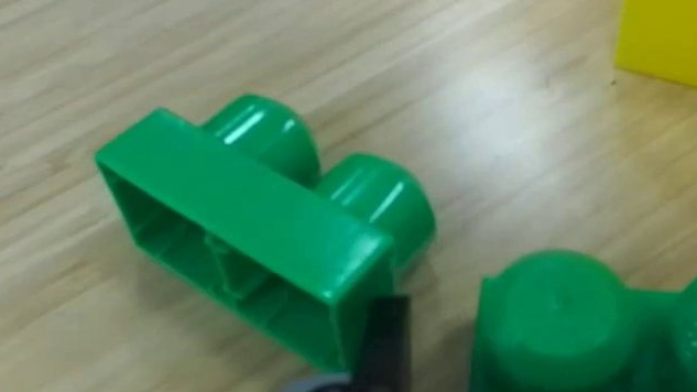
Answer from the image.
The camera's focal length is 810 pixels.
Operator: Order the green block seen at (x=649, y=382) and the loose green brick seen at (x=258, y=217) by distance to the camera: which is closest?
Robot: the green block
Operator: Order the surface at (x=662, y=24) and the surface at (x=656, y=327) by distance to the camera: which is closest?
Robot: the surface at (x=656, y=327)
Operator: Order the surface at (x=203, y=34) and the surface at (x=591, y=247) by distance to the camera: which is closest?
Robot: the surface at (x=591, y=247)
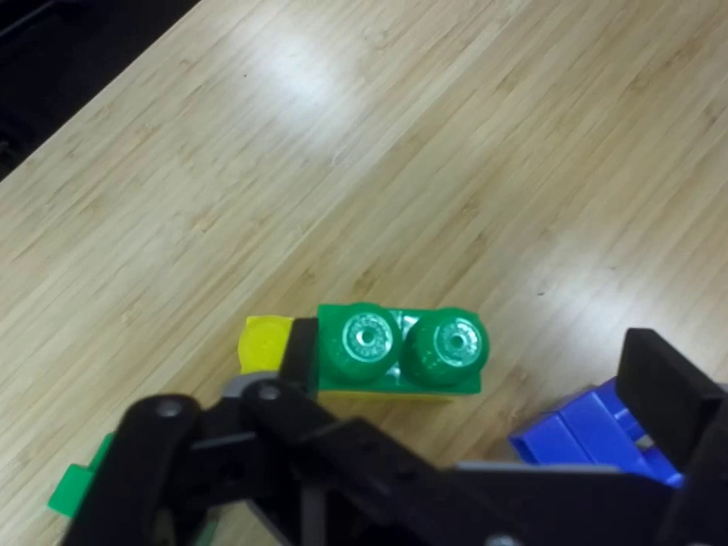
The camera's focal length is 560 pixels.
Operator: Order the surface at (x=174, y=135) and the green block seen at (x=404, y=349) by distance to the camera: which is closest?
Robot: the green block seen at (x=404, y=349)
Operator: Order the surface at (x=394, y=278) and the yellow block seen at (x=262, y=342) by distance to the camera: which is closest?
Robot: the yellow block seen at (x=262, y=342)
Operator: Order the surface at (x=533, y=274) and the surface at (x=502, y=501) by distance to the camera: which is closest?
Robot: the surface at (x=502, y=501)
